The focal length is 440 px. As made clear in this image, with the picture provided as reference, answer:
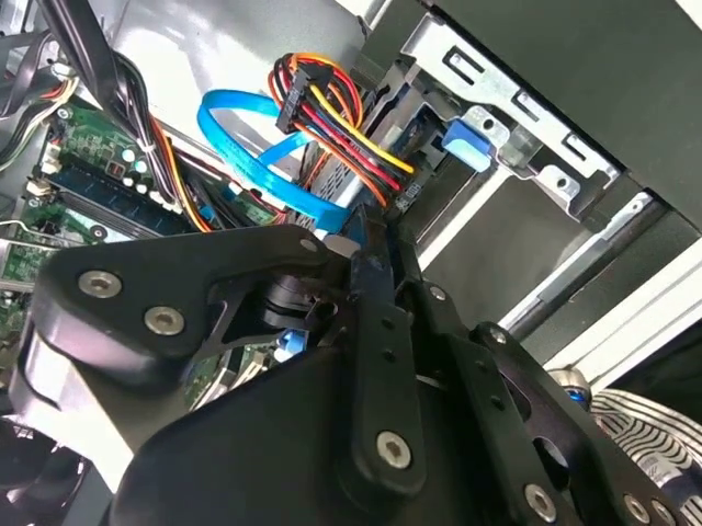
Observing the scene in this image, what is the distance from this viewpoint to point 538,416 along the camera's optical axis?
10.0 centimetres

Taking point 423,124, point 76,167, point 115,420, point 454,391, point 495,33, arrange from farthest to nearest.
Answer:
point 76,167, point 423,124, point 495,33, point 454,391, point 115,420

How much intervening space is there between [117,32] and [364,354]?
10.93 inches

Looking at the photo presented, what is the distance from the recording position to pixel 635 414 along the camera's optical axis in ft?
2.286

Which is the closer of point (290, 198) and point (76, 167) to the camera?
point (290, 198)

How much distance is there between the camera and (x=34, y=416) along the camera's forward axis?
7.1 centimetres

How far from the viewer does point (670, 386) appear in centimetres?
66.8

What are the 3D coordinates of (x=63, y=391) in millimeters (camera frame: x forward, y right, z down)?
(67, -44, 20)

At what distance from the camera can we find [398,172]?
0.502 feet

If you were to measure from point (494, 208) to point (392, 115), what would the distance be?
11.4 centimetres

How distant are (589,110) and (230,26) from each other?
0.219 meters

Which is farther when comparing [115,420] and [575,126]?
[575,126]

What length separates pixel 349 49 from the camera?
270 mm

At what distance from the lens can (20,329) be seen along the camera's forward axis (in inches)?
14.06

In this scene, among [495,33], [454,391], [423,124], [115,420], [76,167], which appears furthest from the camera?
[76,167]

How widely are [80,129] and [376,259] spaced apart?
0.813ft

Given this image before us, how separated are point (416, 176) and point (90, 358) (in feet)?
0.378

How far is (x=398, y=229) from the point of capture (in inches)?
6.00

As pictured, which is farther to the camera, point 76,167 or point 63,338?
point 76,167

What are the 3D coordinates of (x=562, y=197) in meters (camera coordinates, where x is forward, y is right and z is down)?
(0.155, 0.076, -0.023)

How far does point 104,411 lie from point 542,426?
88mm

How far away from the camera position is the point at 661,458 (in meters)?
0.628

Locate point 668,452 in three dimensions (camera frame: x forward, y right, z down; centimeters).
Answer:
(62.5, 46.5, 27.8)
